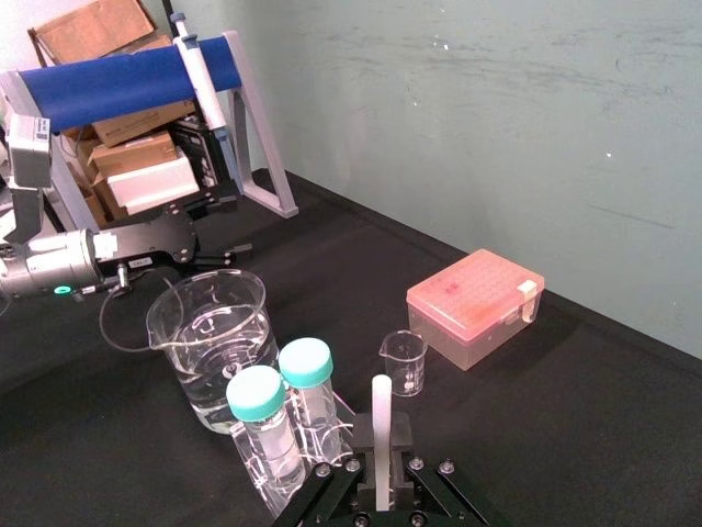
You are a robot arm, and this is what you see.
Tell me the distance from the camera to the stirring rod located at (381,410). Report lengths in centimeters. Tell me briefly.
=> Maybe 15.7 cm.
How much distance lies between the point at (86,284) and the stirring rod located at (381,410), point to point in centimeters? Tell me briefly.
=> About 38.3 cm.
For this image, determine the depth of the point at (206,427). Report lengths in centimeters. Tell me briefly.
=> Estimated at 38.4 cm.
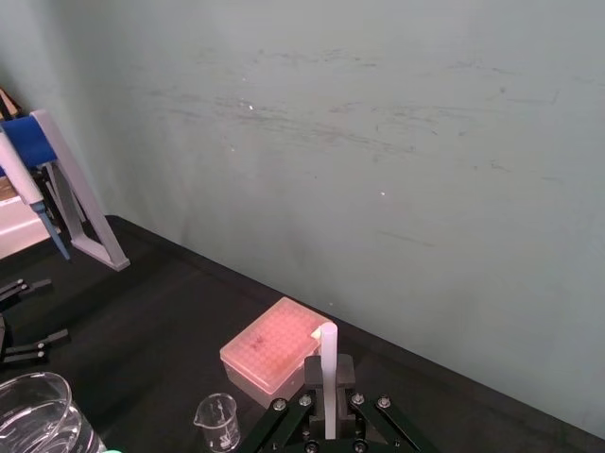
Tell me the distance from the camera to the point at (110,76). Report lengths in centimeters. Tell me briefly.
=> Maybe 109.2 cm.
How much distance lies between the point at (184,412) and the point at (50,227), point to point in centimeters? Tell me briefly.
=> About 35.7 cm.
For this image, determine the depth of the point at (112,346). Report lengths in centimeters. Tell me briefly.
=> Estimated at 51.6 cm.
